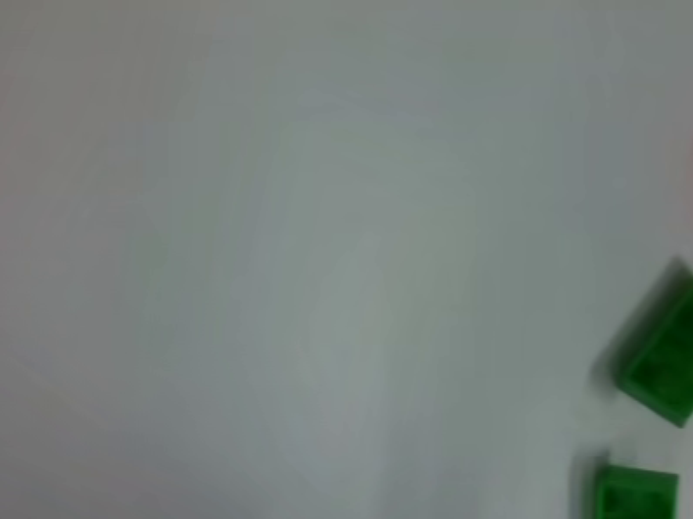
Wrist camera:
the spot at pixel <260, 188> depth (centimeters) = 17.2
the spot at pixel <168, 33> depth (centimeters) = 15.9
the spot at pixel <490, 267> depth (centimeters) = 20.1
the spot at pixel <63, 390> depth (centimeters) = 15.9
the spot at pixel <6, 370> depth (centimeters) = 15.4
the spot at pixel <117, 255> depth (centimeters) = 16.0
the spot at pixel <159, 283> distance from viewpoint (centimeters) = 16.5
